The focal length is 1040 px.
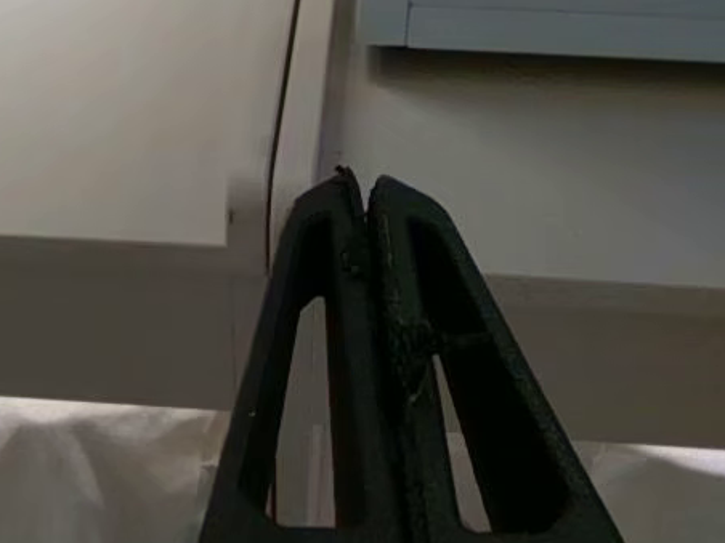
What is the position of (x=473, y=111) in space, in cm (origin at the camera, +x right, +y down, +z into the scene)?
(4.6, -6.9, 45.1)

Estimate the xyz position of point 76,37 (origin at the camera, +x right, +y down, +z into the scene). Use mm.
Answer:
(-136, -111, 485)

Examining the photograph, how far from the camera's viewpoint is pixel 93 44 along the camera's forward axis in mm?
483

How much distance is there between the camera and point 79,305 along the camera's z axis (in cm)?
40.0

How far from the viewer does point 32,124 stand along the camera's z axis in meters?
0.430

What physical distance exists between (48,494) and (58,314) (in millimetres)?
300

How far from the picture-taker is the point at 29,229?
1.242ft

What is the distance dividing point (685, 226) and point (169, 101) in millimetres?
217

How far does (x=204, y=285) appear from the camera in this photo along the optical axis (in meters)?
0.393

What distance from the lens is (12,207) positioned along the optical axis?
1.272ft

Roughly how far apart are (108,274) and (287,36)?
132 mm

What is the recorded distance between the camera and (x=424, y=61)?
47.9cm

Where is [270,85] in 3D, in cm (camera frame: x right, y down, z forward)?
(-3.7, -7.4, 41.1)

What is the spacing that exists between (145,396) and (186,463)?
0.842 ft

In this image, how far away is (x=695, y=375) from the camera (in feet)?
1.359

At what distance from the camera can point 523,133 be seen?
441 mm
